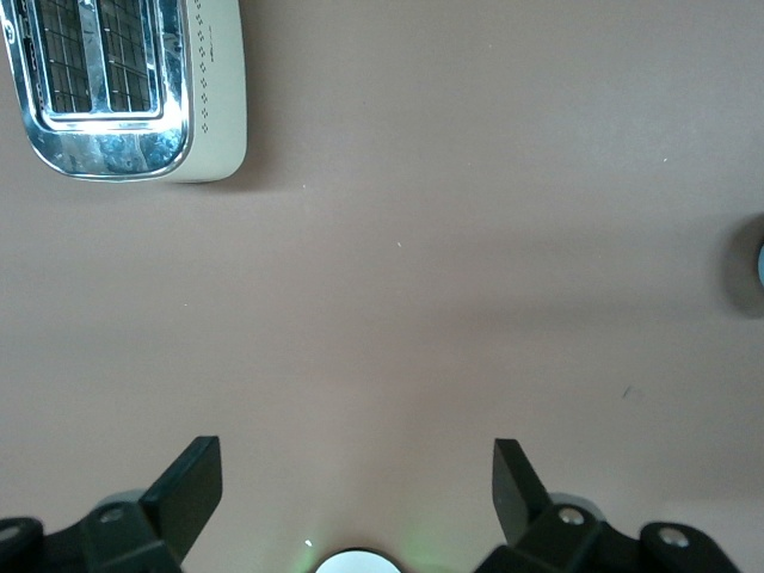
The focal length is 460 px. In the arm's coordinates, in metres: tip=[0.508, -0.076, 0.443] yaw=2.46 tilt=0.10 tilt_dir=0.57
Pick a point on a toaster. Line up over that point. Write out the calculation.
Toaster: pixel (131, 86)
Going straight down, the gripper lands at: (388, 276)
Error right in the picture: about -0.234 m
Error up in the picture: about 0.208 m
Picture right, in the arm's axes = (cos(yaw), sin(yaw)) = (cos(2.46), sin(2.46)) = (-0.777, 0.630)
Picture up, in the arm's axes = (-sin(yaw), cos(yaw)) = (-0.630, -0.777)
Move = error right * picture right + error up * picture up = -0.234 * (-0.777, 0.630) + 0.208 * (-0.630, -0.777) = (0.051, -0.309) m
Goal = tip + move = (0.508, -0.076) + (0.051, -0.309) = (0.559, -0.385) m
Distance to move = sqrt(0.051^2 + (-0.309)^2) = 0.313 m
Lined up before moving (within 0.02 m)? 0.313 >= 0.02, so no
